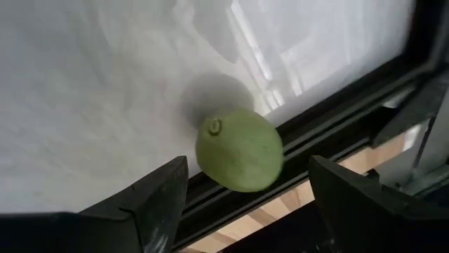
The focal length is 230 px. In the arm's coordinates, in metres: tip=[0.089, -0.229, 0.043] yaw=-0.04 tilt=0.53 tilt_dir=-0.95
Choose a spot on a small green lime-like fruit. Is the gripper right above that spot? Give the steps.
Small green lime-like fruit: at (238, 149)
Going straight down, the gripper lands at: (236, 143)
Gap right in the image: about 0.001 m
Gap up in the image: about -0.003 m
Image right, in the arm's axes = (cos(yaw), sin(yaw)) = (cos(-0.04), sin(-0.04)) = (0.999, -0.040)
Image up, in the arm's axes = (-sin(yaw), cos(yaw)) = (0.040, 0.999)
Move = gap right * image right + gap up * image up = 0.001 * (0.999, -0.040) + (-0.003) * (0.040, 0.999) = (0.001, -0.003) m
New position = tip + move = (0.089, -0.229) + (0.001, -0.003) = (0.090, -0.232) m
Distance to move = sqrt(0.001^2 + (-0.003)^2) = 0.003 m
Lined up (within 0.02 m)? 0.003 < 0.02, so yes
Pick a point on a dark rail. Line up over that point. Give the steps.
Dark rail: at (330, 116)
Going straight down, the gripper lands at: (236, 143)
Gap right in the image: about 0.095 m
Gap up in the image: about -0.033 m (as if seen from straight overhead; perspective puts the point's pixel above the landing spot)
Image right, in the arm's axes = (cos(yaw), sin(yaw)) = (cos(-0.04), sin(-0.04)) = (0.999, -0.040)
Image up, in the arm's axes = (-sin(yaw), cos(yaw)) = (0.040, 0.999)
Move = gap right * image right + gap up * image up = 0.095 * (0.999, -0.040) + (-0.033) * (0.040, 0.999) = (0.094, -0.037) m
New position = tip + move = (0.089, -0.229) + (0.094, -0.037) = (0.183, -0.266) m
Distance to move = sqrt(0.094^2 + (-0.037)^2) = 0.101 m
Lined up before the move (within 0.02 m)? 0.101 >= 0.02, so no
